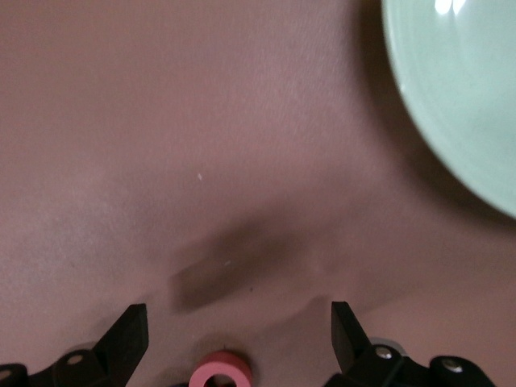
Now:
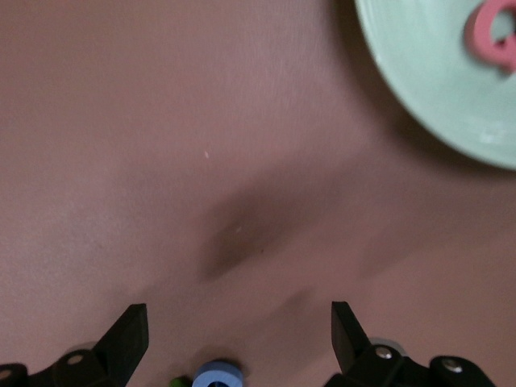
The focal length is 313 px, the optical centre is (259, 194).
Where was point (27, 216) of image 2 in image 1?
out of view
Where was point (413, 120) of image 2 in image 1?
[435, 161]
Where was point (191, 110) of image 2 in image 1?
[188, 126]
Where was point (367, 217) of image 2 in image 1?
[373, 264]
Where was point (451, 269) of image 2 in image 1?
[465, 333]
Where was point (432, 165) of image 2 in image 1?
[452, 214]
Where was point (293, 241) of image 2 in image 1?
[287, 282]
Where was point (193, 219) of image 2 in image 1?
[178, 246]
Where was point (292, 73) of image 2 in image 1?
[304, 96]
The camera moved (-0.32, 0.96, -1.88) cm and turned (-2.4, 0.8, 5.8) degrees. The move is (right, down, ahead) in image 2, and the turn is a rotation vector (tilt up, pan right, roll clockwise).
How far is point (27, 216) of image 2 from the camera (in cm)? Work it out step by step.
Same point in image 1: out of view, so can't triangulate
Depth ~ 17.8 cm
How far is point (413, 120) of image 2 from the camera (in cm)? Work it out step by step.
Same point in image 1: (435, 161)
Lens distortion: small
Corrected for the turn = (435, 161) rotated by (2.4, -0.8, -5.8) degrees = (426, 131)
Parallax in x = 426 - 413 = 13 px
Pixels from centre = 426 - 259 = 167 px
Depth = (focal length * move right - pixels from centre * move ahead) / parallax = (313 * (-0.32) - 167 * (-1.88)) / 13 = (-100.16 - (-313.96)) / 13 = 213.8 / 13 = 16.4 cm
